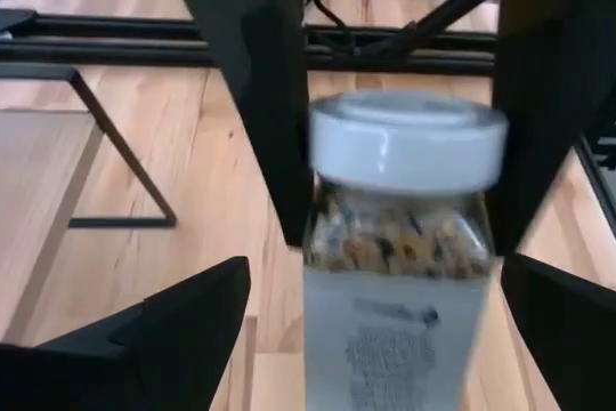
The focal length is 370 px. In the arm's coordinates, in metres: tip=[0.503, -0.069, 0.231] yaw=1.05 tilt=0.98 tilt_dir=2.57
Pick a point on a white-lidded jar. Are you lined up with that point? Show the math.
White-lidded jar: at (403, 228)
Spot straight below the gripper: (380, 273)
Offset right in the image: about 0.000 m
Offset up in the image: about -0.007 m (measured in the arm's xy plane; from this camera angle, the point appears above the landing spot)
Image right, in the arm's axes = (cos(yaw), sin(yaw)) = (cos(1.05), sin(1.05)) = (0.498, 0.867)
Image up, in the arm's axes = (-sin(yaw), cos(yaw)) = (-0.867, 0.498)
Move = offset right * image right + offset up * image up = 0.000 * (0.498, 0.867) + (-0.007) * (-0.867, 0.498) = (0.006, -0.003) m
Target = tip + move = (0.503, -0.069) + (0.006, -0.003) = (0.509, -0.072) m
Length of the move = sqrt(0.006^2 + (-0.003)^2) = 0.007 m
Lined up (within 0.02 m)? 0.007 < 0.02, so yes
